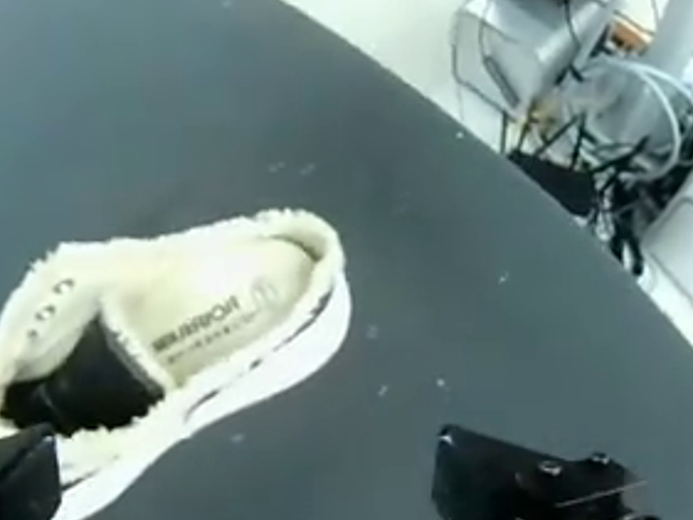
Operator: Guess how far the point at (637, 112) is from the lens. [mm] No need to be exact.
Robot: 916
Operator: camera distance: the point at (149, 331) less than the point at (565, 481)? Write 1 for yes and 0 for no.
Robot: 0
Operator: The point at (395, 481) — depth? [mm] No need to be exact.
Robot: 245
